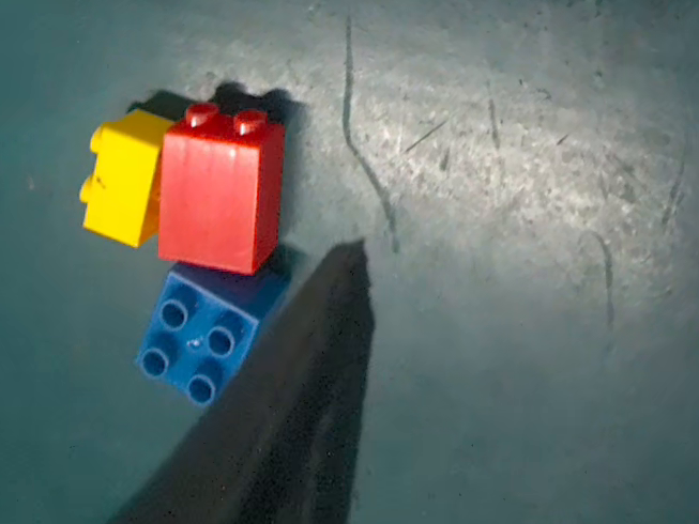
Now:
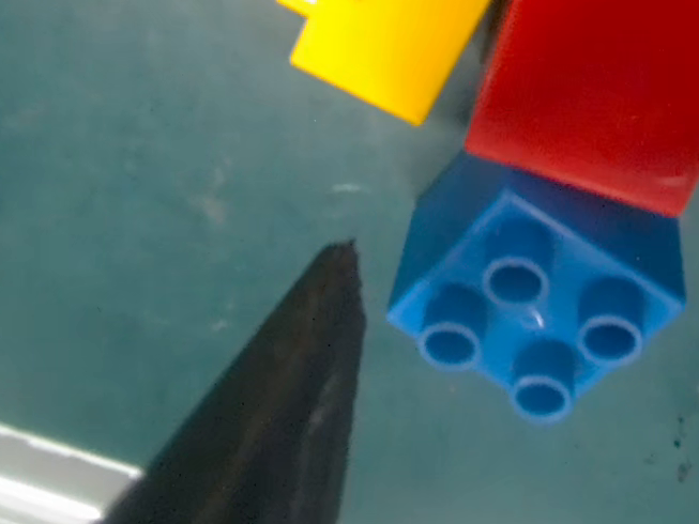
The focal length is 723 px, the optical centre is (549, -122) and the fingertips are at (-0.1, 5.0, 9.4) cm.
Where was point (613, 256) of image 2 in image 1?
[224, 299]
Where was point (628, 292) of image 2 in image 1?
[233, 319]
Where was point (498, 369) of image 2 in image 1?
[179, 375]
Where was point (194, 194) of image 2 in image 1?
[66, 337]
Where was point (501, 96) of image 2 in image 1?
[166, 226]
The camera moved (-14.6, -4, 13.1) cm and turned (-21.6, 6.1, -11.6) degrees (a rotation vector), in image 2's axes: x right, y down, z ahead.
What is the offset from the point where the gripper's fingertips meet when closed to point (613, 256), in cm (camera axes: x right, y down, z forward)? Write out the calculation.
Same point in image 1: (224, 299)
Lens distortion: small
Without the rotation = (224, 299) rotated by (21.6, -6.1, 11.6) degrees = (123, -71)
Disparity in x = 123 - 613 = -490 px
Pixels from centre = 123 - 549 = -426 px
Depth = (focal length * move right - pixels from centre * move ahead) / disparity = (723 * (-14.6) - (-426) * 13.1) / (-490) = (-10555.8 - (-5580.6)) / (-490) = -4975.2 / (-490) = 10.2 cm
Right of the camera: about 0.9 cm
Down from the camera: about 5.0 cm
Offset = (right, down, depth) - fingertips = (0.9, 5.0, 10.2) - (-0.1, 5.0, 9.4) = (1.0, 0.0, 0.8) cm
Between the fingers? maybe
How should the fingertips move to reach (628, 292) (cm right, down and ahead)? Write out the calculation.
Same point in image 1: (233, 319)
Lens distortion: small
Without the rotation = (233, 319) rotated by (21.6, -6.1, 11.6) degrees = (132, -53)
Disparity in x = 132 - 628 = -496 px
Pixels from centre = 132 - 549 = -417 px
Depth = (focal length * move right - pixels from centre * move ahead) / disparity = (723 * (-14.6) - (-417) * 13.1) / (-496) = (-10555.8 - (-5462.7)) / (-496) = -5093.1 / (-496) = 10.3 cm
Right of the camera: about 1.1 cm
Down from the camera: about 5.5 cm
Offset = (right, down, depth) - fingertips = (1.1, 5.5, 10.3) - (-0.1, 5.0, 9.4) = (1.2, 0.5, 0.9) cm
Between the fingers? maybe
